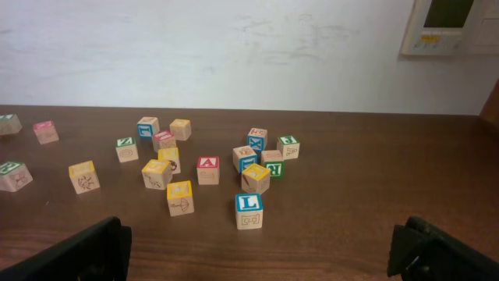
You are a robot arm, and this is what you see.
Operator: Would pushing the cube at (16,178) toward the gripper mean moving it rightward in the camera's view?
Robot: yes
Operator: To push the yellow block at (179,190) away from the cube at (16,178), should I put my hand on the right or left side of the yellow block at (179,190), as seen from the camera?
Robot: left
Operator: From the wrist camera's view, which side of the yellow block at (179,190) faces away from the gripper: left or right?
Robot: left
